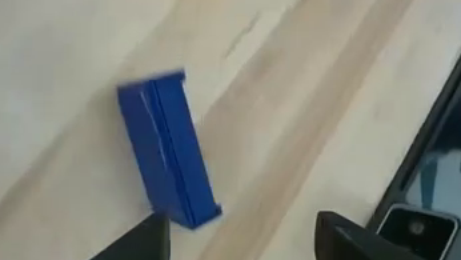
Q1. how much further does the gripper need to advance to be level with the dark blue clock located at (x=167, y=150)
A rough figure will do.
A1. Roughly 0.06 metres

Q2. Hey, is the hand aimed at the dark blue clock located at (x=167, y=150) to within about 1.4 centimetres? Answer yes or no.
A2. No

